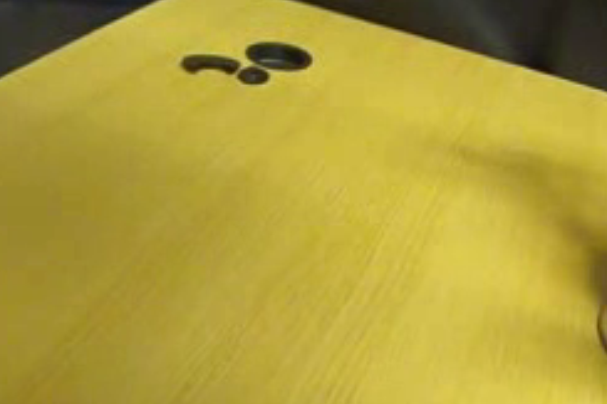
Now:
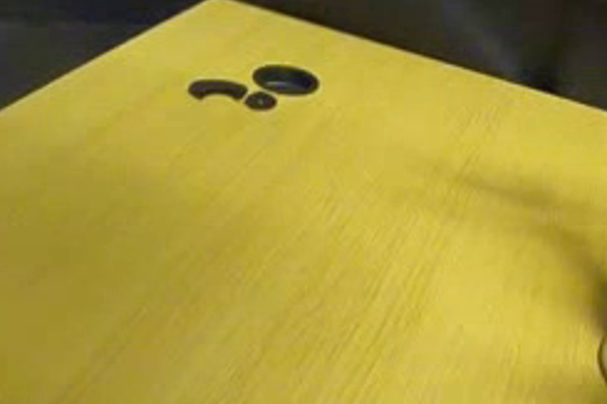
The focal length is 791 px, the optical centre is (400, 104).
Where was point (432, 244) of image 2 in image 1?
[427, 213]
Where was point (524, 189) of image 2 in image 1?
[518, 161]
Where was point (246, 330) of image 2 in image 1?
[238, 295]
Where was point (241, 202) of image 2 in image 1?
[233, 170]
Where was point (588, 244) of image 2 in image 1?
[583, 215]
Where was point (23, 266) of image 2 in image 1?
[12, 231]
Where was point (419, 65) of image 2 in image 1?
[413, 44]
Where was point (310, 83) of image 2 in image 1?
[303, 59]
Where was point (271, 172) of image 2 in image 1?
[264, 142]
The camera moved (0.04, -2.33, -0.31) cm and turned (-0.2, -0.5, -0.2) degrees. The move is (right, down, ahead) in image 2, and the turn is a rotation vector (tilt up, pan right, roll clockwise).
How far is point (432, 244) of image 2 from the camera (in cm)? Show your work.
Same point in image 1: (427, 213)
Lens distortion: too large to triangulate
Depth: about 47.6 cm
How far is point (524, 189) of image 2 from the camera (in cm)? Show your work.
Same point in image 1: (518, 161)
Lens distortion: too large to triangulate
Depth: about 56.1 cm
